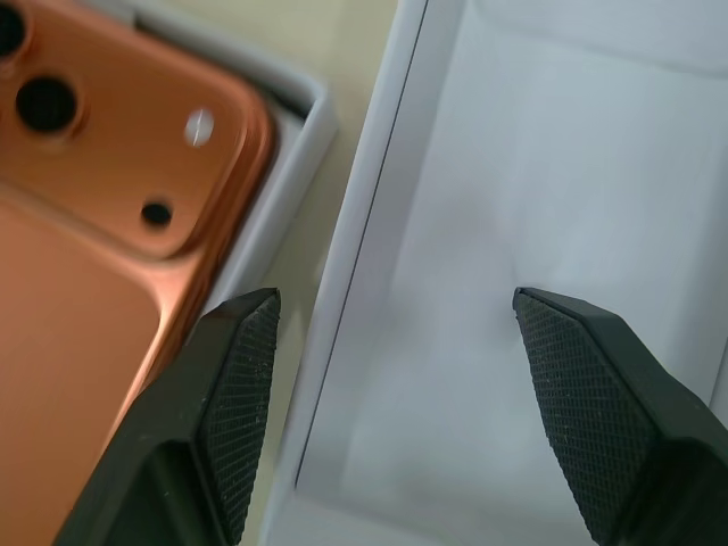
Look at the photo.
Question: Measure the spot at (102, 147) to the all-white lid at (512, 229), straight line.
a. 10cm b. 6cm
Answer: a

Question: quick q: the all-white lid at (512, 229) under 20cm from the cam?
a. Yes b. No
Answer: a

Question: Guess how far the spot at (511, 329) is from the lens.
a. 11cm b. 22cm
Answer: a

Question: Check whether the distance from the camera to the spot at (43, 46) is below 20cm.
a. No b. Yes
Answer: b

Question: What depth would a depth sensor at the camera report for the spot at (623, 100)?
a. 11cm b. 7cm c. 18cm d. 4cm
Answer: a

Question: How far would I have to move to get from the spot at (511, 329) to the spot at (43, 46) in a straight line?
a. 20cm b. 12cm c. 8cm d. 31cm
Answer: b

